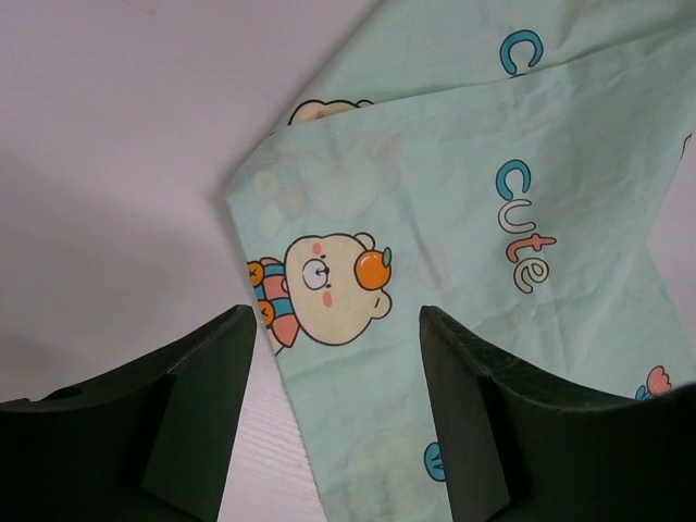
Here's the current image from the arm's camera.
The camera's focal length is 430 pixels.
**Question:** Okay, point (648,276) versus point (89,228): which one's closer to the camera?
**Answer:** point (89,228)

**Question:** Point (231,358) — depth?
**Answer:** 12.2 centimetres

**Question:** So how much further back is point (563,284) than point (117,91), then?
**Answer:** 7.9 centimetres

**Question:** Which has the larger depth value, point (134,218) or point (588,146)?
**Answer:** point (588,146)

